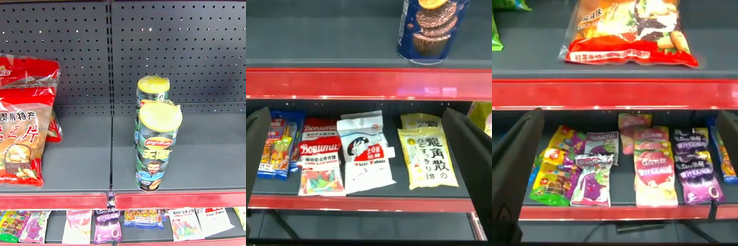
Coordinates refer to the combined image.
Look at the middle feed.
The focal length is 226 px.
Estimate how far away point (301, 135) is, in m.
0.710
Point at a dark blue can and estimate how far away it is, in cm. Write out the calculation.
Location: (431, 27)
Edges: (399, 32), (456, 32)
Size in pixels = 456 - 399 = 57 px
Physical size ≈ 6.2 cm
Distance = focal length · physical size / size in pixels = 226 · 6.2 / 57 = 24.6 cm
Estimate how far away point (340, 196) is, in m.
0.596
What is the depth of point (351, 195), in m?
0.599
